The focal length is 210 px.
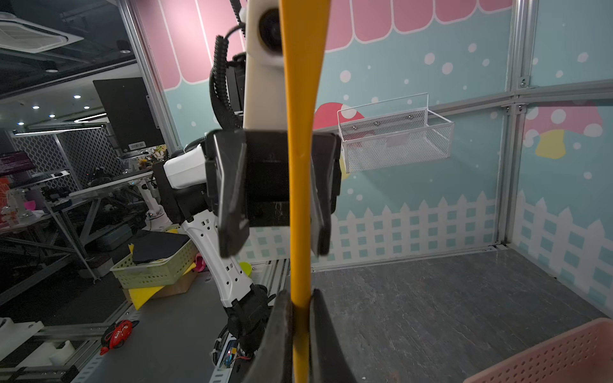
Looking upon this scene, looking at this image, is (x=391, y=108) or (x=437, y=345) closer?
(x=437, y=345)

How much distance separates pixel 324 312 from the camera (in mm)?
78

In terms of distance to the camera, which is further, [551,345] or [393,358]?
[393,358]

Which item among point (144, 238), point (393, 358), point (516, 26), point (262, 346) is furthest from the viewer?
point (144, 238)

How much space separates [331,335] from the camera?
68mm

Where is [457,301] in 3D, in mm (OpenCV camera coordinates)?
(384, 273, 526)

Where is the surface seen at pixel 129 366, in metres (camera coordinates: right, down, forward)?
(-0.422, 0.424, 0.529)

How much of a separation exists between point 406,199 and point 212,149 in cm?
70.4

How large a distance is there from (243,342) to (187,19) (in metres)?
0.794

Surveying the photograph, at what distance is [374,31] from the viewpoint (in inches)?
23.22

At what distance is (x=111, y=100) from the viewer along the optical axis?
0.726 m

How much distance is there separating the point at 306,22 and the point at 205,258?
18.52 inches

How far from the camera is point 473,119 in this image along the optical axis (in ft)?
2.070

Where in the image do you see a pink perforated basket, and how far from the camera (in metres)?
(547, 358), 0.342 metres

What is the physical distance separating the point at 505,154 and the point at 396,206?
339 millimetres

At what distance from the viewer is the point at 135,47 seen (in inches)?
24.51

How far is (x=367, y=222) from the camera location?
750 mm

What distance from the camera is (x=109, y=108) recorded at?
0.728m
